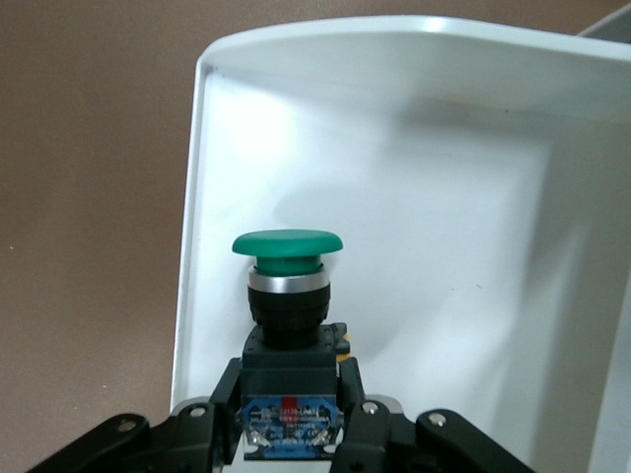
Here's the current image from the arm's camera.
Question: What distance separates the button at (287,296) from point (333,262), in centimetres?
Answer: 8.0 cm

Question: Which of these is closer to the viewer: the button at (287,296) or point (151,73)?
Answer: the button at (287,296)

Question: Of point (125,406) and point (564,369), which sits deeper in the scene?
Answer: point (125,406)

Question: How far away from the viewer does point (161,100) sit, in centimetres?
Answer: 23.4 cm

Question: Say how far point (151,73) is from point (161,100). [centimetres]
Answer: 1.7 cm

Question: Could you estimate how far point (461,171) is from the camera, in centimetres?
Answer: 20.7 cm

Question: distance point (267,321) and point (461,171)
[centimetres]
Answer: 13.6 cm

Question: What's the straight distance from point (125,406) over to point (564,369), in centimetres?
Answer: 28.0 cm

